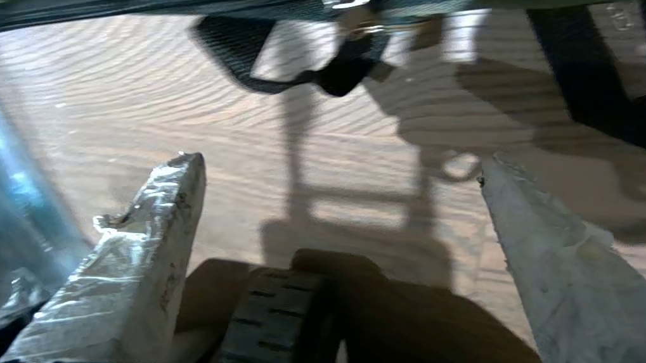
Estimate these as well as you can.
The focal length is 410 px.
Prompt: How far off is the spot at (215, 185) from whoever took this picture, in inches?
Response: 14.6 in

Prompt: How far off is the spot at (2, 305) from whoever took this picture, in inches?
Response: 18.1 in

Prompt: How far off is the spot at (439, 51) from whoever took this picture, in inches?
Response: 9.8 in

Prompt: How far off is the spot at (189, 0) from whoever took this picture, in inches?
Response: 4.2 in

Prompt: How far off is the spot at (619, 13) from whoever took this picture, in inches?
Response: 7.9 in

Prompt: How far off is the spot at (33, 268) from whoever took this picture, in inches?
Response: 18.5 in

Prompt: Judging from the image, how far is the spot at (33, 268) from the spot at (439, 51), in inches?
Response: 19.7 in

